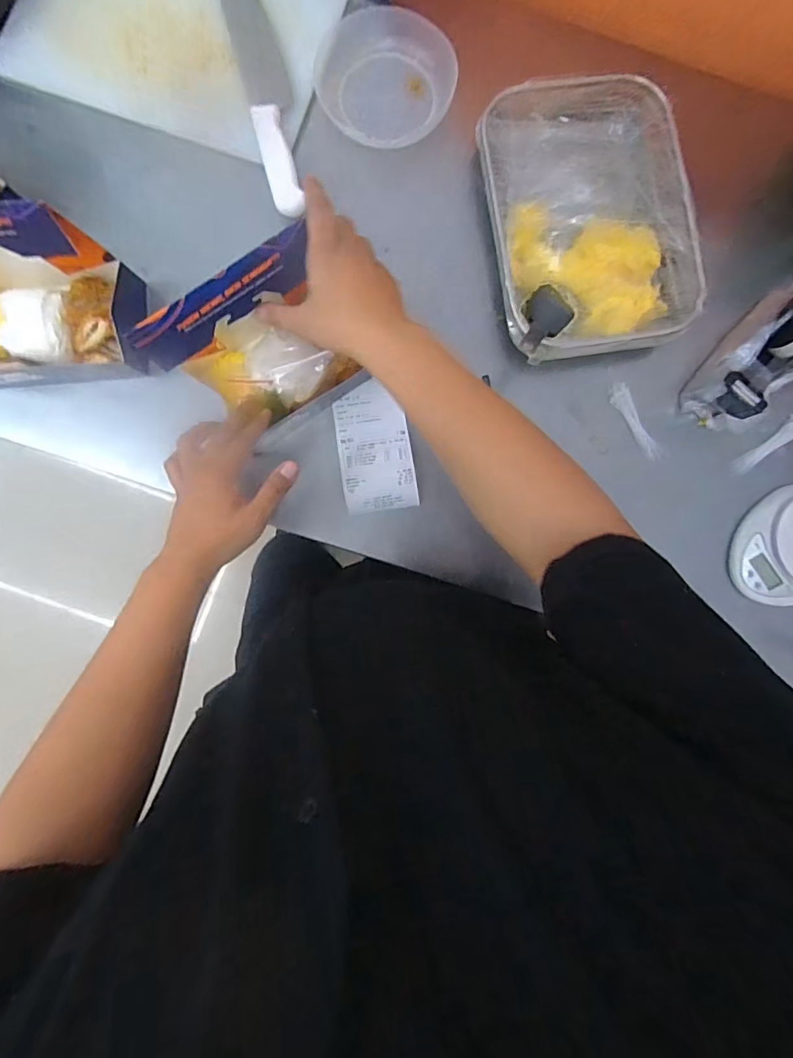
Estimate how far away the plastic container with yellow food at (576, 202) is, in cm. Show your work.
Edges: (565, 78), (611, 354)
Physical span ≈ 31.1 cm
Span in the image = √((611 − 565)² + (354 − 78)²) = 280 px
Focal length ≈ 500 px
Depth = focal length × physical span ÷ span in the image = 500 × 31.1 ÷ 280 = 55.5 cm
